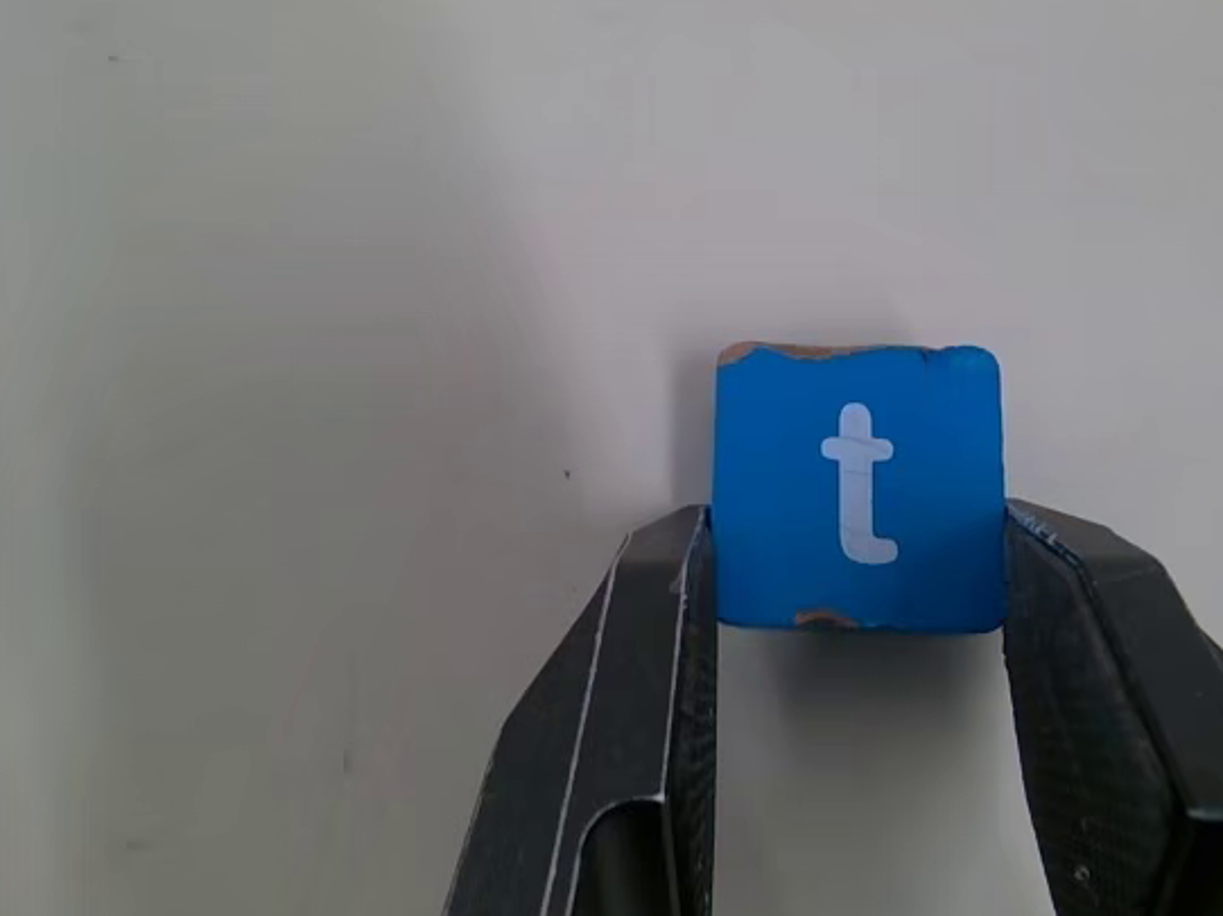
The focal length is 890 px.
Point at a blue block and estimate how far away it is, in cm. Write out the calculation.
Pixel: (857, 512)
Opposite edges: (715, 487), (1002, 490)
Size in pixels = √((1002 − 715)² + (490 − 487)²) = 287 px
True size ≈ 3.1 cm
Depth = focal length × true size / size in pixels = 890 × 3.1 / 287 = 9.6 cm
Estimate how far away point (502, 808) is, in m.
0.06
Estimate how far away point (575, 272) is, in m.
0.12
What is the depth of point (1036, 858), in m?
0.09
